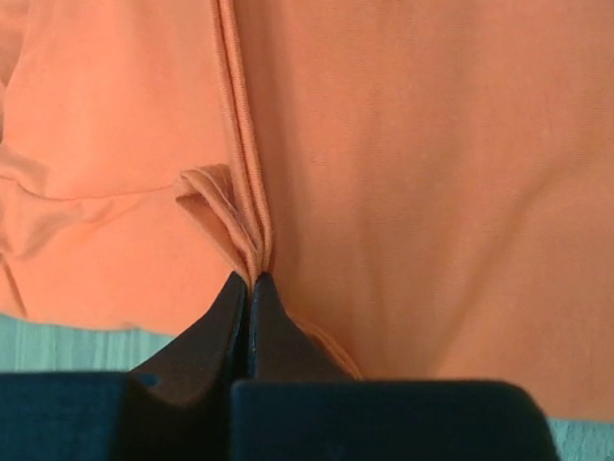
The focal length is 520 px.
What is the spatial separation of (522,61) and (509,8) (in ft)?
0.051

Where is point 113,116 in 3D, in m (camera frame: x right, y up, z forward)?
(-0.087, 0.051, 0.225)

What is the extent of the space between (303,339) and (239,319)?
18 mm

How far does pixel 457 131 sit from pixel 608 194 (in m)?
0.044

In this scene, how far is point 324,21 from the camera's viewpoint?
0.550 feet

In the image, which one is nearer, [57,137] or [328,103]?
[328,103]

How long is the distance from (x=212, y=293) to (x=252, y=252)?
70 millimetres

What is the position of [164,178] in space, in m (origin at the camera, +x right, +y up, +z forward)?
(-0.061, 0.022, 0.217)

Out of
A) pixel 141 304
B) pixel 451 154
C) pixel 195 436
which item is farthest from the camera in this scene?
pixel 141 304

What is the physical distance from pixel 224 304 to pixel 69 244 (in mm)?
162

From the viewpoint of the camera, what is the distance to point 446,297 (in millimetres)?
166

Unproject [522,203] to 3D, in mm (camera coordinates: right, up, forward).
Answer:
(63, 8, 154)

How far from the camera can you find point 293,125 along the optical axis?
0.566ft

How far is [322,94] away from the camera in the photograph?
0.557 ft

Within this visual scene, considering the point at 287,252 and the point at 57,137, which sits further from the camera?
the point at 57,137

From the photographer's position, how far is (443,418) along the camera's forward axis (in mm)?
33

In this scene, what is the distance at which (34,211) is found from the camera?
0.796ft

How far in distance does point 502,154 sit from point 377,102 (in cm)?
4.1

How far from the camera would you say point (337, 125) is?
169 millimetres

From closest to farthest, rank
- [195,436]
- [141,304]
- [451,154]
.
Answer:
[195,436] → [451,154] → [141,304]

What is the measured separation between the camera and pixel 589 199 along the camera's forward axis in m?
0.147

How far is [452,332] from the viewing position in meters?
0.168

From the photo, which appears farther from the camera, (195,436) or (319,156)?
(319,156)
